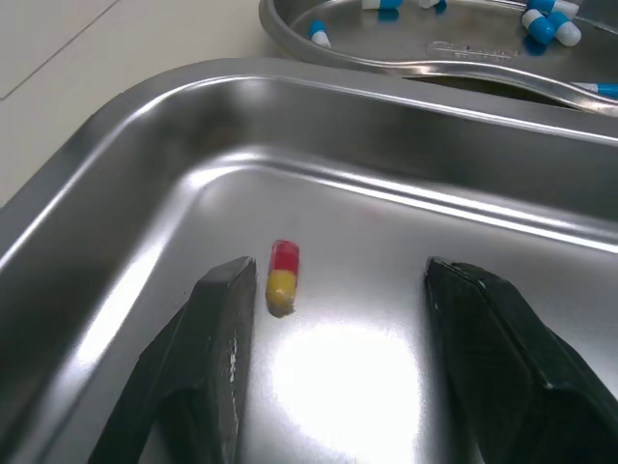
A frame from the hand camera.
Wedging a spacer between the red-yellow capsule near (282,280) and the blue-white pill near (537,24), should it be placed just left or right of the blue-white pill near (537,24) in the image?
Left
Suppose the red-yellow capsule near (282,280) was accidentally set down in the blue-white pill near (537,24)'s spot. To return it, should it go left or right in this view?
Left
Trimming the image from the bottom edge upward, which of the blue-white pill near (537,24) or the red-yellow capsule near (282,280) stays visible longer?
The blue-white pill
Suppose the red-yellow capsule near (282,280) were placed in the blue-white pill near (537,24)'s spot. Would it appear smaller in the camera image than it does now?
Yes
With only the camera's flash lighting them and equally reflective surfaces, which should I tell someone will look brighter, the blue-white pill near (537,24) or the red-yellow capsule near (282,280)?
The red-yellow capsule
